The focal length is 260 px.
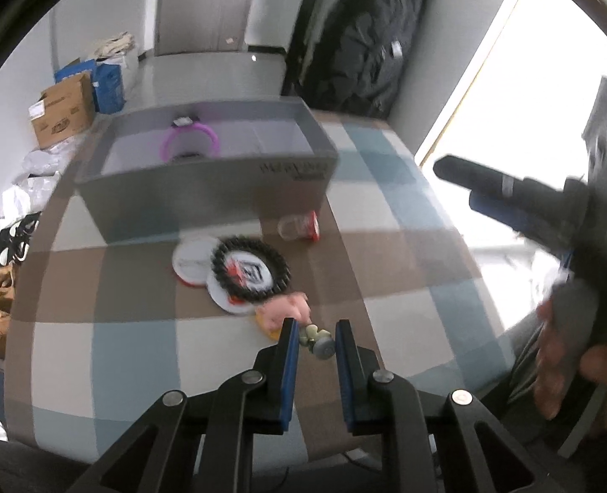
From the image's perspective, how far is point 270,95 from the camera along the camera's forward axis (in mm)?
1277

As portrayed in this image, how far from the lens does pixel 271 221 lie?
203 millimetres

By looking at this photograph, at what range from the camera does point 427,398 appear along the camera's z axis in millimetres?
65

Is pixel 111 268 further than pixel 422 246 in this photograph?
No

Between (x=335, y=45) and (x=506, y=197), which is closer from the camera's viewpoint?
(x=506, y=197)

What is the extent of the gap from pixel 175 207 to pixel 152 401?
0.12 meters

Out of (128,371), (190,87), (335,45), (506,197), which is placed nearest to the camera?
(506,197)

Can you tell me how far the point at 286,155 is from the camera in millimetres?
157

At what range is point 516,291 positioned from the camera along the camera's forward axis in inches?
33.93

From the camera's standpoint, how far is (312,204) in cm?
20.4

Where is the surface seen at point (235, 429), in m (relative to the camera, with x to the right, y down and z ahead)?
(-0.018, 0.047, 0.053)

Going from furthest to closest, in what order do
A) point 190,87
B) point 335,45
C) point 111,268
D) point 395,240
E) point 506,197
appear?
1. point 190,87
2. point 335,45
3. point 395,240
4. point 111,268
5. point 506,197

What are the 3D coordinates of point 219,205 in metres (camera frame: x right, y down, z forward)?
(-0.059, -0.029, 0.173)

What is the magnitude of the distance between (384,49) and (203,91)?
1.21 meters

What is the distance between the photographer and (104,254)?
0.15m

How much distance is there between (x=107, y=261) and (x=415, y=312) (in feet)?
0.77

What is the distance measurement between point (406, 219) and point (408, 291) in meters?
0.08

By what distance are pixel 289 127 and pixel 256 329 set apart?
190 millimetres

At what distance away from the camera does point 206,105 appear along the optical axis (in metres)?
0.19

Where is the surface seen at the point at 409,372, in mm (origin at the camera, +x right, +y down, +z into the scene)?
(72, 84, 150)

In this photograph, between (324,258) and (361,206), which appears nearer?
(324,258)

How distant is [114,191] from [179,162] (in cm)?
4.9

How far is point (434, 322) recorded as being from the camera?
177 millimetres
